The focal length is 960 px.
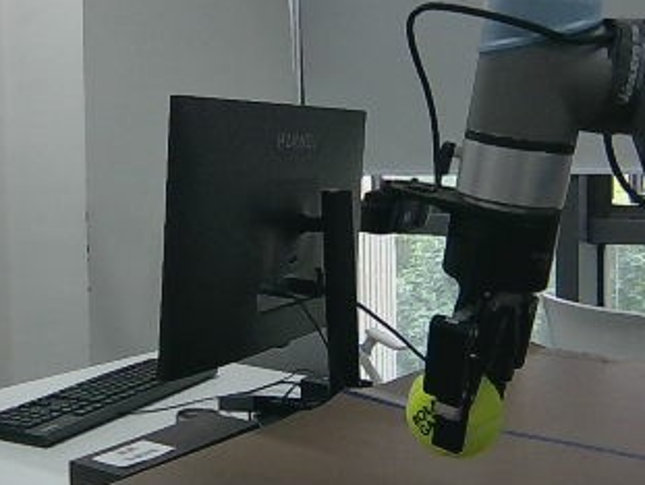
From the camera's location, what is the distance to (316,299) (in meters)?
1.334

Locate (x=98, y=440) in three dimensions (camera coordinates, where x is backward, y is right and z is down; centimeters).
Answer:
(-126.8, -29.7, 26.4)

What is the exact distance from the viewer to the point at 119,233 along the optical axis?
2471mm

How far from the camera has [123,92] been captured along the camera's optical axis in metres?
2.452

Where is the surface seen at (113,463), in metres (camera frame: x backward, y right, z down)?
(-0.978, -0.214, 0.226)

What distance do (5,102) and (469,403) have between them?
2.078 metres

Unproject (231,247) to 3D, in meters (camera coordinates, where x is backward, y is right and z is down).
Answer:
(-1.128, -0.107, 0.006)

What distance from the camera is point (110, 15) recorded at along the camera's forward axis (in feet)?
7.882

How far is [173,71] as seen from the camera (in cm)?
261.2

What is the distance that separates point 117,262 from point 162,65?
0.556 metres

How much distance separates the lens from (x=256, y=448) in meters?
0.922

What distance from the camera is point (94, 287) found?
7.877 feet

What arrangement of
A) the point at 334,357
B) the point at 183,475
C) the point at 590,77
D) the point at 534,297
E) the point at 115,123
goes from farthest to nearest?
the point at 115,123
the point at 334,357
the point at 183,475
the point at 534,297
the point at 590,77

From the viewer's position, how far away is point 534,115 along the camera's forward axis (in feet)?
2.127

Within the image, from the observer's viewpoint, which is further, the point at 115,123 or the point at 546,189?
the point at 115,123

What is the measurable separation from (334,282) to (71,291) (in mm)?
1362

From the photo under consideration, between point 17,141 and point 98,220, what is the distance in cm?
32.0

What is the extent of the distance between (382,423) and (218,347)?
0.748ft

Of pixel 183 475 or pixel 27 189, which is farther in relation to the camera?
pixel 27 189

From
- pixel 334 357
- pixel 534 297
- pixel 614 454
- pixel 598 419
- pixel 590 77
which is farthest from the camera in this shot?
pixel 334 357

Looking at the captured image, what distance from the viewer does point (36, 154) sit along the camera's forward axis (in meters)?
2.433

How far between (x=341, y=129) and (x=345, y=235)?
232 mm
